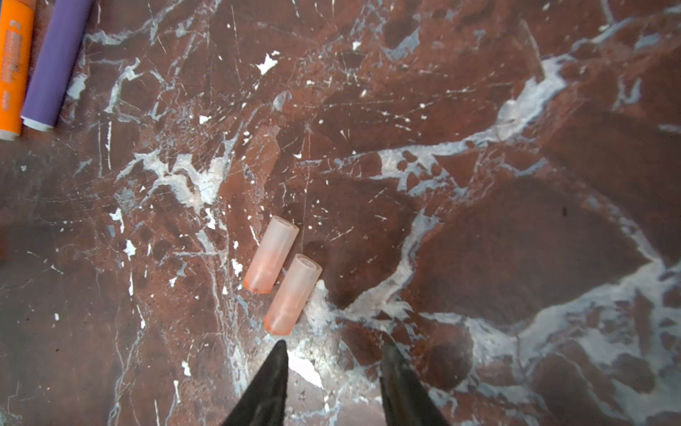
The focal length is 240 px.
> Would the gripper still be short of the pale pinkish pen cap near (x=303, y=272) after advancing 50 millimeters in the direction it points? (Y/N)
N
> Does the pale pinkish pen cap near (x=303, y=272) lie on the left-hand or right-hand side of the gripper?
left
